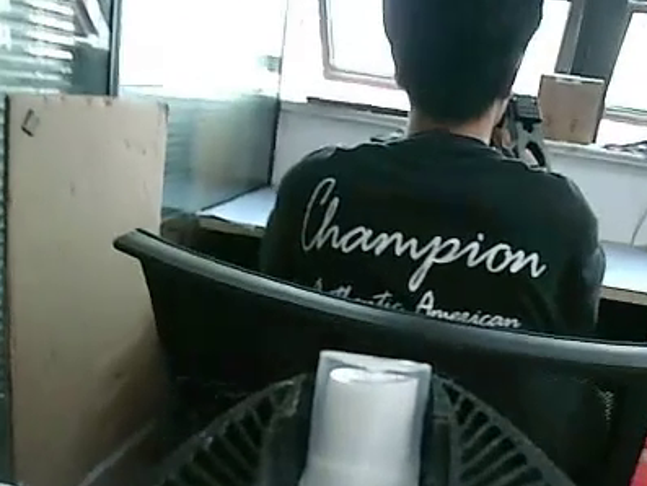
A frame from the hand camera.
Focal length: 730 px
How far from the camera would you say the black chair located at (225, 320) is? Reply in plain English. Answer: Relative to the camera, the black chair located at (225, 320) sits at a depth of 25.1 in.
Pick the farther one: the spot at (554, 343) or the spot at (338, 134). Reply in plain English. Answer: As for the spot at (554, 343) and the spot at (338, 134), the farther away is the spot at (338, 134).
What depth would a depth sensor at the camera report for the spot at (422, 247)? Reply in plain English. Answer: The camera sees the spot at (422, 247) at a depth of 33.0 in.
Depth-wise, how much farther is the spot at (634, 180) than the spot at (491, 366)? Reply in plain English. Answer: The depth gap between the spot at (491, 366) and the farther spot at (634, 180) is 60.5 in.
